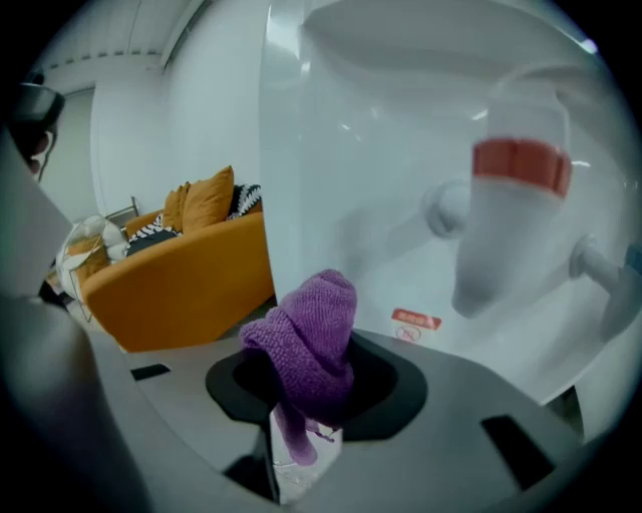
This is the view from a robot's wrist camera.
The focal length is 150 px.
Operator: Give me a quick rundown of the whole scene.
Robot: Fisheye view with a bunched purple cloth at the gripper, in front of a glossy white panel that has white fittings and a small red-and-white label. On the left there's an orange-yellow sofa with cushions, against white walls.
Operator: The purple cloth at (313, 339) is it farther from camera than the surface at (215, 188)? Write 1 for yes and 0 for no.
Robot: 0
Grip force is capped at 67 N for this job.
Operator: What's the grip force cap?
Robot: The grip force cap is 67 N.
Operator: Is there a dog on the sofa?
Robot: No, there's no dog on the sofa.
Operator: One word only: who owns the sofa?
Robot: Unknown
